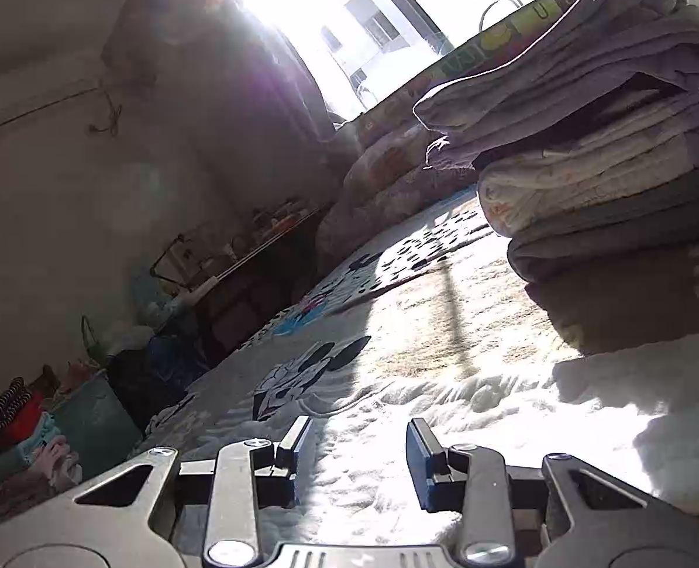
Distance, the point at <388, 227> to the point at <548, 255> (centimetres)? Roughly 106.0 cm.
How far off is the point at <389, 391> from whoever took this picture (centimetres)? 30.8 cm, roughly.
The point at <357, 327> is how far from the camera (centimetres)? That's 59.4 cm.
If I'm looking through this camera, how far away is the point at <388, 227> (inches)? Its depth is about 54.3 in.
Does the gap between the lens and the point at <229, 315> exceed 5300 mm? No
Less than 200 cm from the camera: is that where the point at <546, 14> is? Yes
